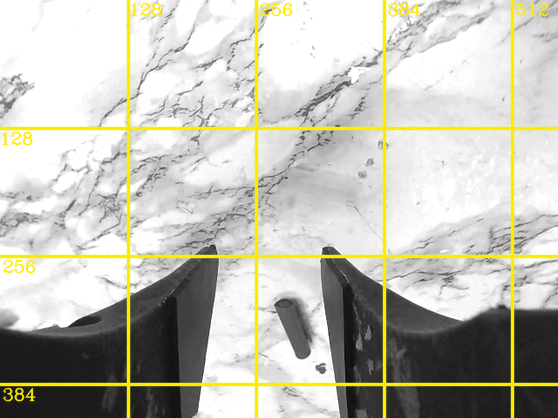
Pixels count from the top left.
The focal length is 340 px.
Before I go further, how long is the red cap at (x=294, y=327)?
42 mm
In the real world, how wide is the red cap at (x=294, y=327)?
16 mm
